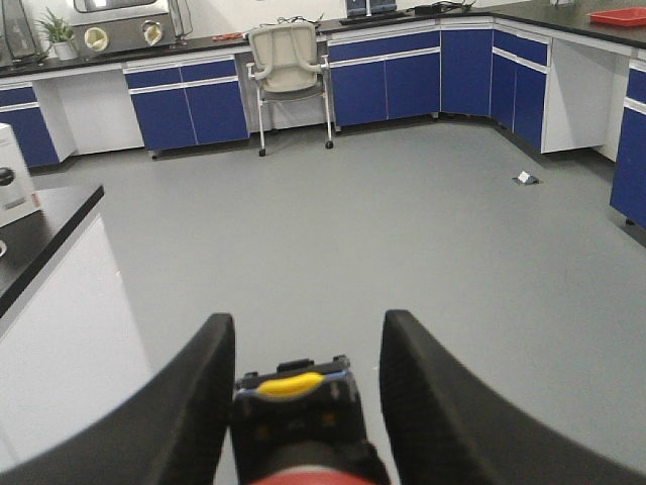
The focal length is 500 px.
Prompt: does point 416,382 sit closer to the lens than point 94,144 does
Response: Yes

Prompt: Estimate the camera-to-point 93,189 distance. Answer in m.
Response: 1.12

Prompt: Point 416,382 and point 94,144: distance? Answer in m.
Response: 4.37

